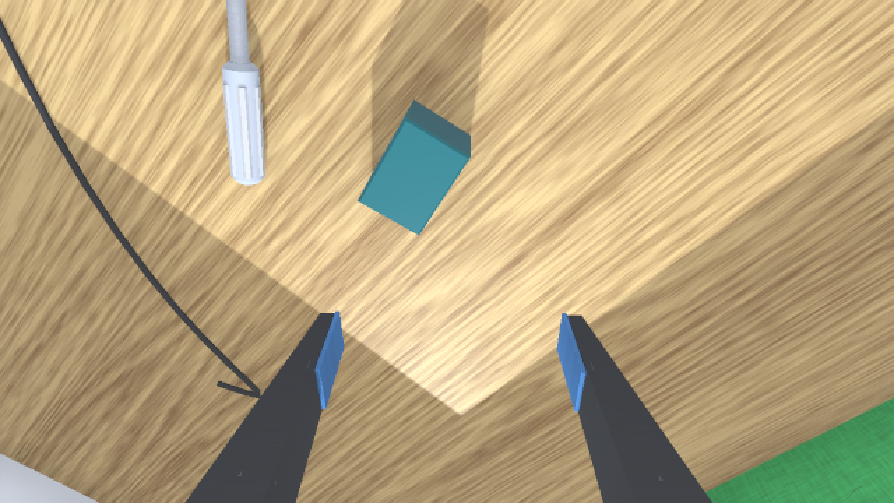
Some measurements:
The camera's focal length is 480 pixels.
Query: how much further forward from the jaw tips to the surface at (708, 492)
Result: It's 4.3 inches.
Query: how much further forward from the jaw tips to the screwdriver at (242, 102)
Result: It's 4.2 inches.
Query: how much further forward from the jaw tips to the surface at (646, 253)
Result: It's 4.6 inches.
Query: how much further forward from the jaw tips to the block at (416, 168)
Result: It's 3.2 inches.
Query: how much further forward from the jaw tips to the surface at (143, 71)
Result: It's 4.9 inches.
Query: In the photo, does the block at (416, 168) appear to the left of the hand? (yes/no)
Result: Yes.
